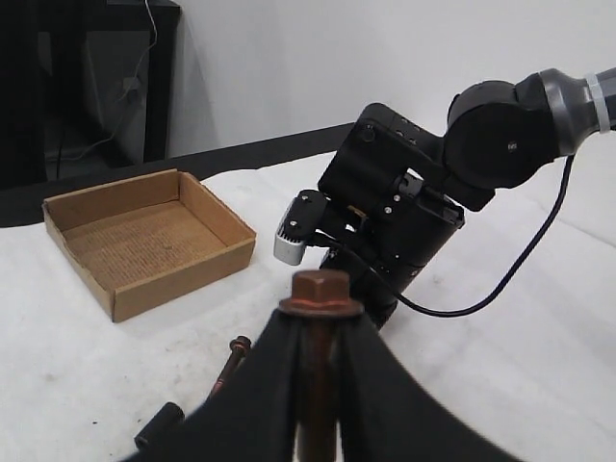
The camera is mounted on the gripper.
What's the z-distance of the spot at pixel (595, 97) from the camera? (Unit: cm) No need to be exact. around 31 cm
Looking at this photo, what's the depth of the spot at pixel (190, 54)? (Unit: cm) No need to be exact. around 139 cm
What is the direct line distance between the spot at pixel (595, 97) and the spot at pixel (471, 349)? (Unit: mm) around 282 mm
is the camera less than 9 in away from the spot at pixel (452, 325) no
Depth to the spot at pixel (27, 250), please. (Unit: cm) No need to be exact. around 47 cm
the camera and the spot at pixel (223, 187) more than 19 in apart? yes
